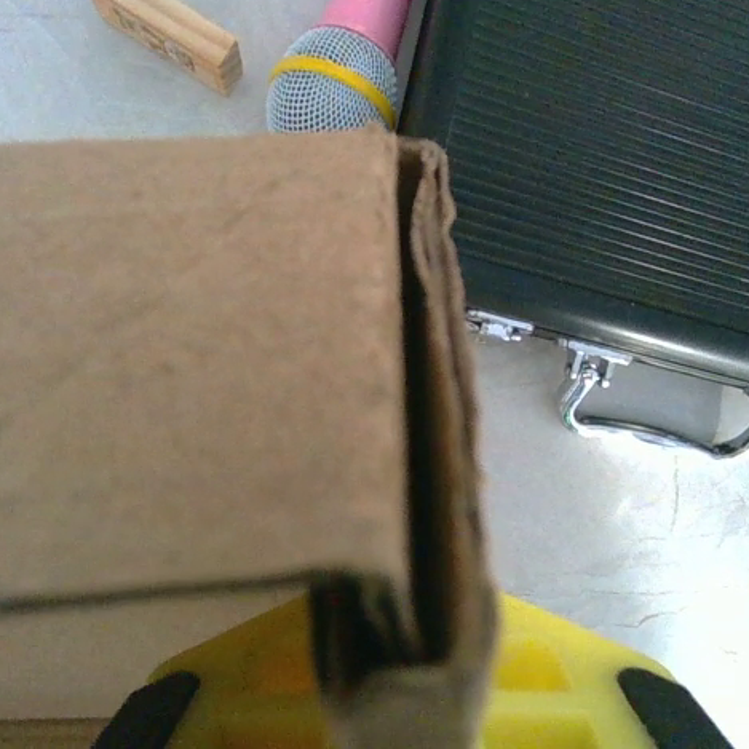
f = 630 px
Suppose I flip the picture like a mirror. Where does the small wooden block located at (141, 10) land relative to the microphone: right or left? Right.
Wiping the photo from its right edge toward its left edge, which gets reached sooner, the small wooden block located at (141, 10) or the microphone? The microphone.
